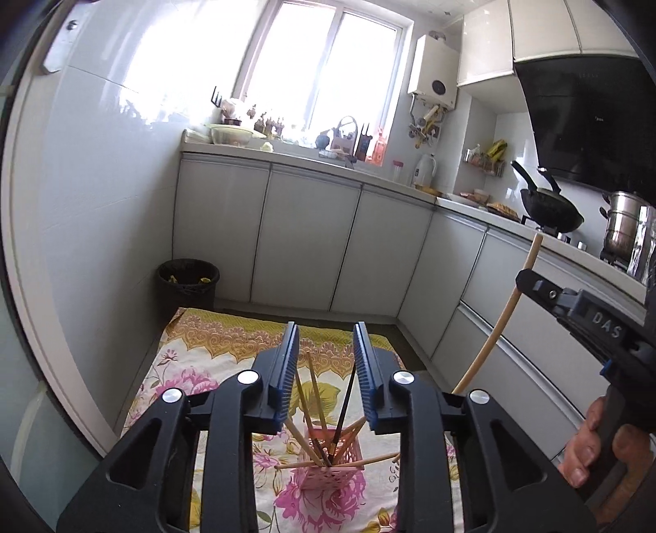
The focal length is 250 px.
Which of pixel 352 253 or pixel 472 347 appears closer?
pixel 472 347

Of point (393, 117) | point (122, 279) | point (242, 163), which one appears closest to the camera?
point (122, 279)

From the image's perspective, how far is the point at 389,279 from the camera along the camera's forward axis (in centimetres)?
129.0

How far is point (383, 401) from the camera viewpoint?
0.07 meters

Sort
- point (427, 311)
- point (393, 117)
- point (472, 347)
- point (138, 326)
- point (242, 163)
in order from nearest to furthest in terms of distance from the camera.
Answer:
point (138, 326)
point (472, 347)
point (242, 163)
point (427, 311)
point (393, 117)

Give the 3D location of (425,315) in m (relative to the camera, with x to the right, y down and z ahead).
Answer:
(0.473, 0.226, 1.155)

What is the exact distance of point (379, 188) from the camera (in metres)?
1.09

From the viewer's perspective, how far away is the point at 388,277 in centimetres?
128.5

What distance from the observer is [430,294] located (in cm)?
114.6

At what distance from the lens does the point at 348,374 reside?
1.862 ft

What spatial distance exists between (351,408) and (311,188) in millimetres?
853

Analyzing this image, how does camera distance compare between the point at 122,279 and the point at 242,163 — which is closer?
the point at 122,279

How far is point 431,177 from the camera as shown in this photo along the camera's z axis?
5.051 ft

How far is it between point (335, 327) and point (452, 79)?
182.6 centimetres

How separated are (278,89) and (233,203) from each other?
3.347 ft

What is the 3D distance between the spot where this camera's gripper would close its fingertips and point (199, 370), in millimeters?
449

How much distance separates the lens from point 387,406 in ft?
0.22

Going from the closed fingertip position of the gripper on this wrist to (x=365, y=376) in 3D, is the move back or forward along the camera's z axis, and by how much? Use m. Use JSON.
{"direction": "back", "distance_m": 0.047}

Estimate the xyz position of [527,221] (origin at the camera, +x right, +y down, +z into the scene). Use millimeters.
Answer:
(910, -214, 874)

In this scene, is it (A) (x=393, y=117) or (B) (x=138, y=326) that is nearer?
(B) (x=138, y=326)

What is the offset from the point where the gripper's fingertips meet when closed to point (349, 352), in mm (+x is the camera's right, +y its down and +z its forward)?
(59, 189, 519)

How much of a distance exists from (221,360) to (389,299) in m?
1.02

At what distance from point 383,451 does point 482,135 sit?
1802 millimetres

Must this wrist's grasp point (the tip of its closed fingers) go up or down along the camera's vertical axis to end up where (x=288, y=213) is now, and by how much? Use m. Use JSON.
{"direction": "up", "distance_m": 0.269}

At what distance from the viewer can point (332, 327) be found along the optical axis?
126.6cm

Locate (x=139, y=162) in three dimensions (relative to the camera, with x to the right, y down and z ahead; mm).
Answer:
(-558, -314, 546)

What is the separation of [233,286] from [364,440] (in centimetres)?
92.2
